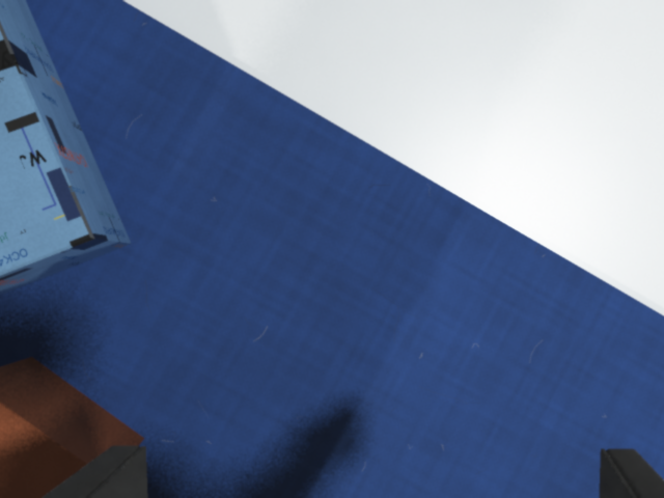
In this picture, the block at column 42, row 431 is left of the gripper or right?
left
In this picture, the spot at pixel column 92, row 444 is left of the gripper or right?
left
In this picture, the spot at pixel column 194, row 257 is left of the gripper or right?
left
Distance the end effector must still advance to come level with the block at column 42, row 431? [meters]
about 0.07 meters
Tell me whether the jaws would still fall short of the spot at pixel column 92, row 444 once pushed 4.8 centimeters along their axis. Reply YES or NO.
YES
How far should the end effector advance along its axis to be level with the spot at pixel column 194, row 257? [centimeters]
about 13 centimeters
